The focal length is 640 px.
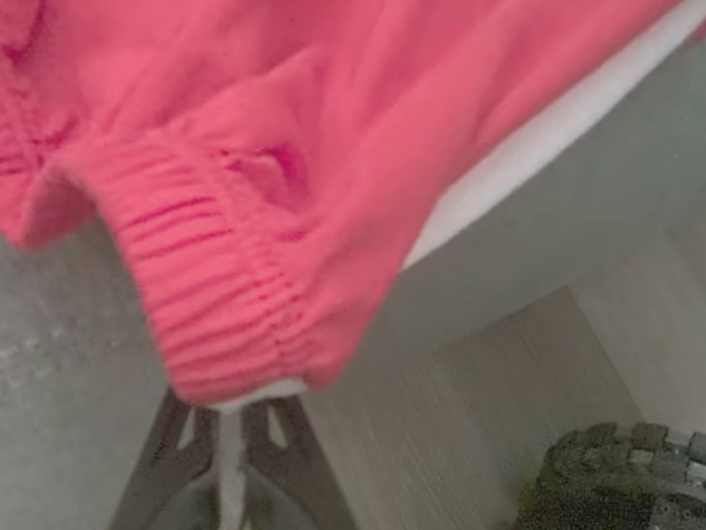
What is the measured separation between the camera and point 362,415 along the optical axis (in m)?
0.548

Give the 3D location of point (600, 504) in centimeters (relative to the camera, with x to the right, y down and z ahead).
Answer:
(17.6, 17.4, 48.4)

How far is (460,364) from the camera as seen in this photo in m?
0.613

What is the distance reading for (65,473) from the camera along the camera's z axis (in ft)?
0.513

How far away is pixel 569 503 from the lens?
19.98 inches

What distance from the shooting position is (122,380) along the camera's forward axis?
15.5cm

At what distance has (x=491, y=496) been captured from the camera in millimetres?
578

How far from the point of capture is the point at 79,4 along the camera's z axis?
0.136 meters

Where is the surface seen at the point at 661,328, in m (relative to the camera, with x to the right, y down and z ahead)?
(0.325, 0.070, 0.744)

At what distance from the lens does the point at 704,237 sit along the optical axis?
2.734 feet

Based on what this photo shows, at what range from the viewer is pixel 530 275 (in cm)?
32.3

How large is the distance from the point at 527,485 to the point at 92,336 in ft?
1.737

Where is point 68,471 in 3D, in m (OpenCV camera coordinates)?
(-0.076, 0.055, 0.156)
